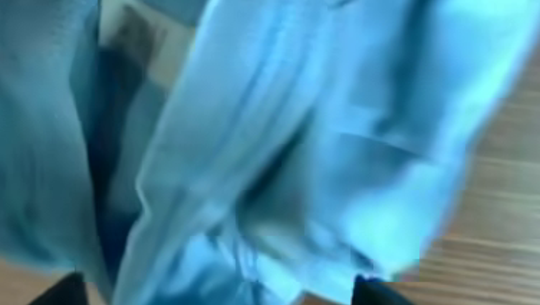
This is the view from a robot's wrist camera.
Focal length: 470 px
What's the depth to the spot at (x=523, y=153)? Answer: 164 mm
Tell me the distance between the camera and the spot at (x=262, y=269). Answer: 154 mm
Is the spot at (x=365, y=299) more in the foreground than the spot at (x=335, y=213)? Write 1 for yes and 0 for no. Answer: 1
